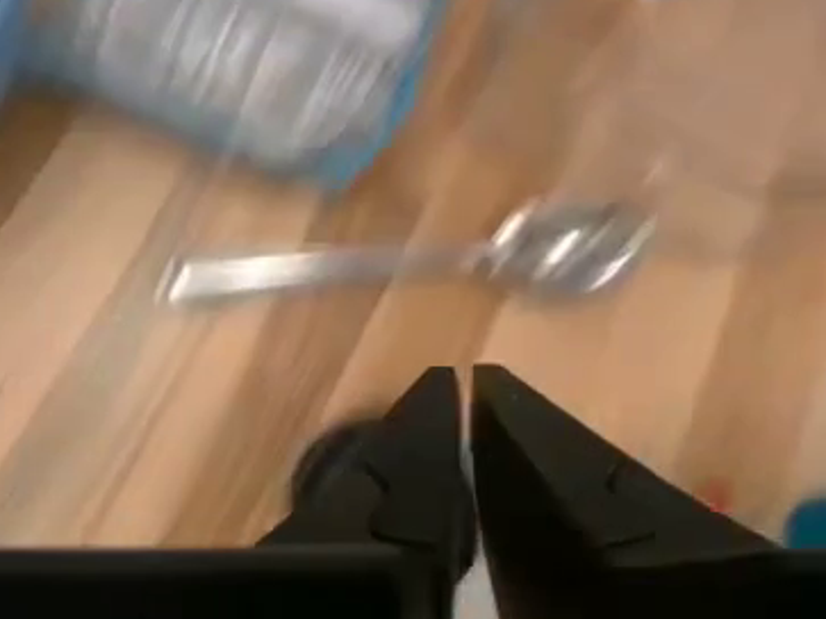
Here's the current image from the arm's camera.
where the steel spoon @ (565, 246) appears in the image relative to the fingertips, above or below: Above
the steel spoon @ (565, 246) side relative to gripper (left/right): Right
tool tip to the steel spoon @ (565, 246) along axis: 0.17 meters
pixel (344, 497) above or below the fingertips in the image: Below
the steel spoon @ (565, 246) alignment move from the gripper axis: 0.05 meters to the right, 0.03 meters down
